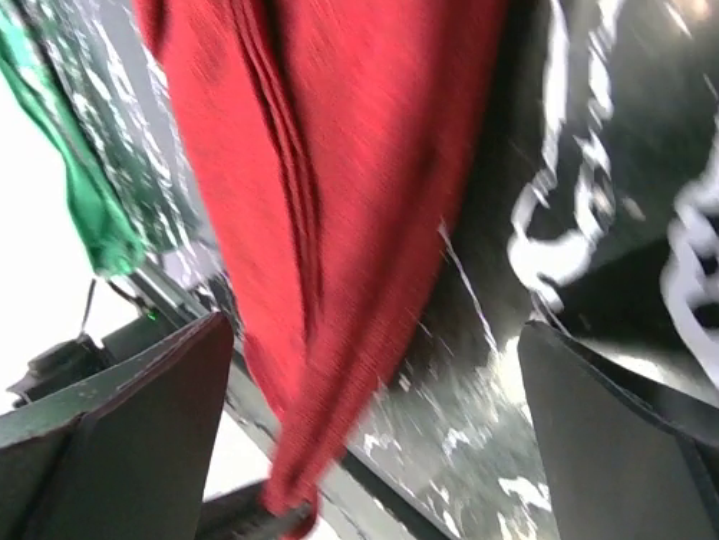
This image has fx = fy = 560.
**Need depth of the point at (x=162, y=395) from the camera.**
Approximately 10.4 centimetres.

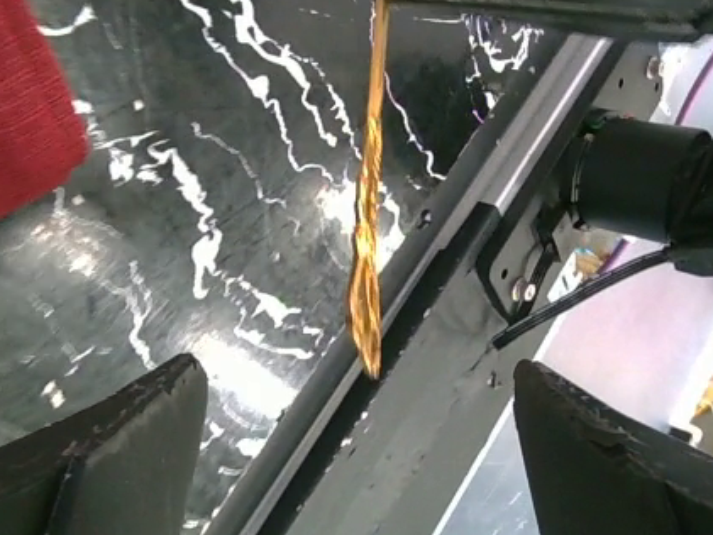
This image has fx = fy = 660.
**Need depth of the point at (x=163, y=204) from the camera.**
Approximately 20.3 centimetres.

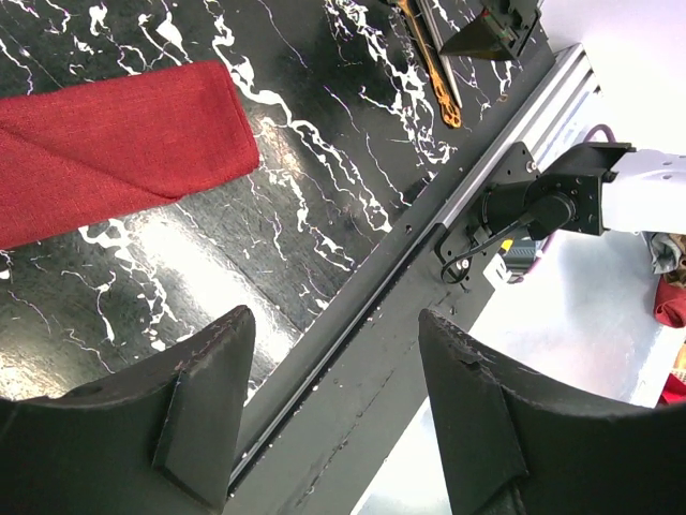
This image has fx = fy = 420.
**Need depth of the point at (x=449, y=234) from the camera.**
Approximately 46.1 centimetres.

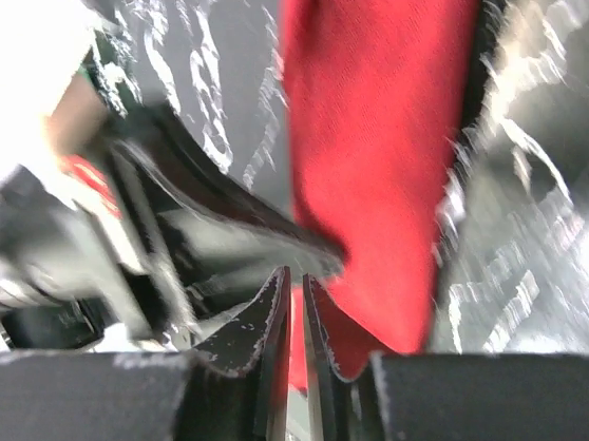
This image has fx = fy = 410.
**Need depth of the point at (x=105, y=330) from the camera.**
Approximately 42.4 centimetres.

